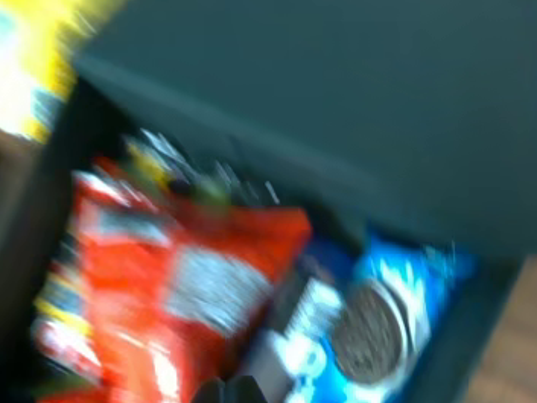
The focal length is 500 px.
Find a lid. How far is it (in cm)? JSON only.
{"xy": [368, 76], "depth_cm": 20.1}
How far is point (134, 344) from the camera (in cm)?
21.0
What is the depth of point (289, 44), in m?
0.208
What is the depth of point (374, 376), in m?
0.213
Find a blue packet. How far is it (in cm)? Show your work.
Pixel: (341, 402)
Opposite edges: (322, 339), (404, 383)
Apparent size = sqrt((404 - 322)**2 + (383 - 339)**2) = 93 px
Real size ~ 3.9 cm
Depth = focal length * real size / apparent size = 500 * 3.9 / 93 = 21.0 cm
